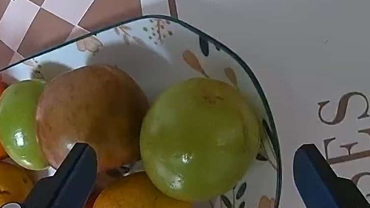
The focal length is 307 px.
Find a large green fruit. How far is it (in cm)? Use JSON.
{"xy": [198, 137], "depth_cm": 11.4}
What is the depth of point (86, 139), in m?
0.134
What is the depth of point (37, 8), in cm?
24.4
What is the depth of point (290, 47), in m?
0.164
